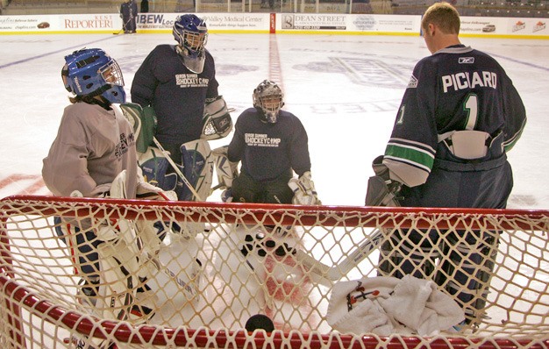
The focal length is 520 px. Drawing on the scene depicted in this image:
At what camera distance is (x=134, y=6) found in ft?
45.3

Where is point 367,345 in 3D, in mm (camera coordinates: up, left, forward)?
(-252, -137, 775)

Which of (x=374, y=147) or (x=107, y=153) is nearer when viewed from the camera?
(x=107, y=153)

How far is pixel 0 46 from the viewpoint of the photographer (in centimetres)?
1072

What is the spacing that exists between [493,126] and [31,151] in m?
3.65

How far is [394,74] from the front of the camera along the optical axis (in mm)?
7891

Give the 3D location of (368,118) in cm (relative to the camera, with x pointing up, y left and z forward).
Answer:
(57, -97, 537)

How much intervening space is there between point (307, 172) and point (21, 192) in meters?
1.85

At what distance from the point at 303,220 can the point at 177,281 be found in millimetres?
689

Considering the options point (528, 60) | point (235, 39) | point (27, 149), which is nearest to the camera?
point (27, 149)

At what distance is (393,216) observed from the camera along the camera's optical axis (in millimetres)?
1220

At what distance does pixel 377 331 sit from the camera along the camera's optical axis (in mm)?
1023

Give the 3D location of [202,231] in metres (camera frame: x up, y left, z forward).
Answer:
(-0.15, 0.20, 1.42)

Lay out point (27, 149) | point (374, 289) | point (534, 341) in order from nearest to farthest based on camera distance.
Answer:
point (534, 341), point (374, 289), point (27, 149)

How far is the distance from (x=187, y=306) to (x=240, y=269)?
45cm

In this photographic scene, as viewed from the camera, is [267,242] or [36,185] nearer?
[267,242]

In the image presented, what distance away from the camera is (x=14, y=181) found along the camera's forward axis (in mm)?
3527

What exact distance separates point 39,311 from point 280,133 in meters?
1.99

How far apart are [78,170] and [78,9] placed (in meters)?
14.6

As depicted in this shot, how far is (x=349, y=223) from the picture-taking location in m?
1.23

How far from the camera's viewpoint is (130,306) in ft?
4.37

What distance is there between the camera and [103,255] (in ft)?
4.54

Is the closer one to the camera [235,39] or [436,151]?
[436,151]
